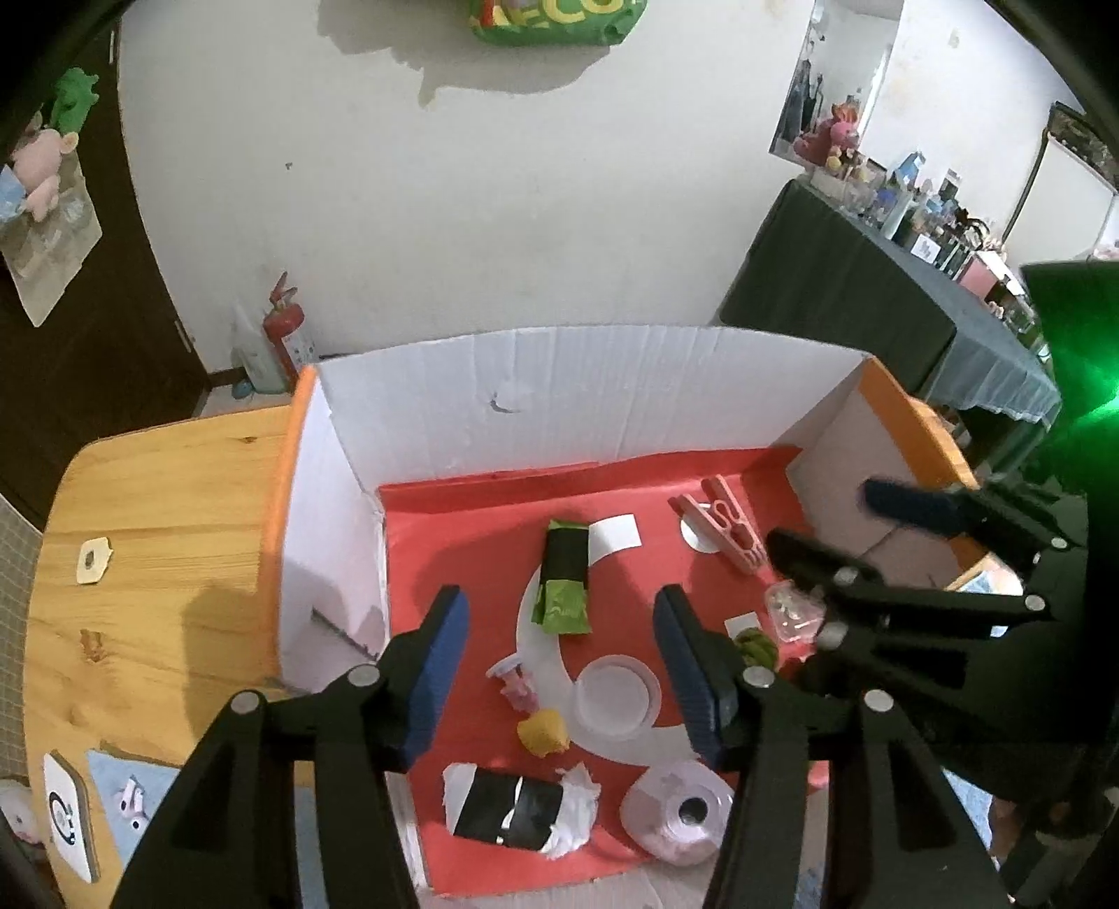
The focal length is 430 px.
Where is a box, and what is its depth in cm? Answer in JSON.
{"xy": [581, 399], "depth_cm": 19.1}
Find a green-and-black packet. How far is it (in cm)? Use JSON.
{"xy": [564, 586], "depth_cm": 19.7}
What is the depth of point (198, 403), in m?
1.099
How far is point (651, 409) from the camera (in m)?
0.204
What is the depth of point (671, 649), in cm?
9.7
